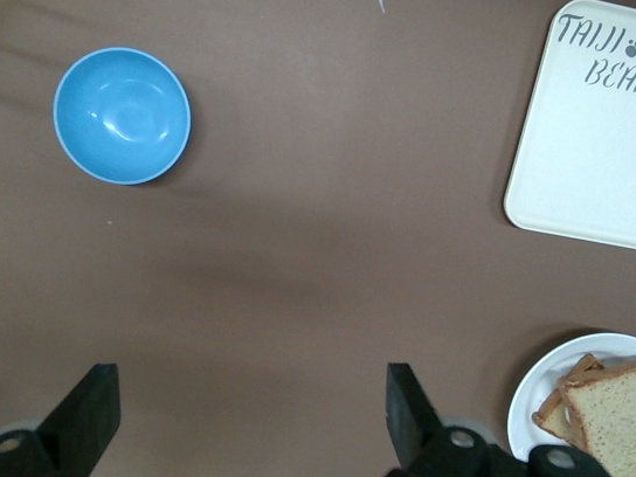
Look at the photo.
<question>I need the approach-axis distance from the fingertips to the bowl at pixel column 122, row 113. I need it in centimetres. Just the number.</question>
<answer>33.3</answer>
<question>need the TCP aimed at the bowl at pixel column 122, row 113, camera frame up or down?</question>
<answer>up</answer>
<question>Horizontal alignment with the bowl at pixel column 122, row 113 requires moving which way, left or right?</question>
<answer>left</answer>
